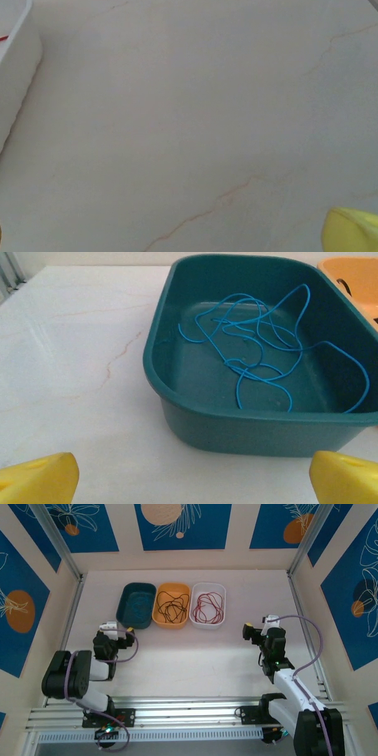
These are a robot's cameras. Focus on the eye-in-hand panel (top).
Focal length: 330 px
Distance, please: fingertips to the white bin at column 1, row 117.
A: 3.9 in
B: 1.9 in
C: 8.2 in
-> C
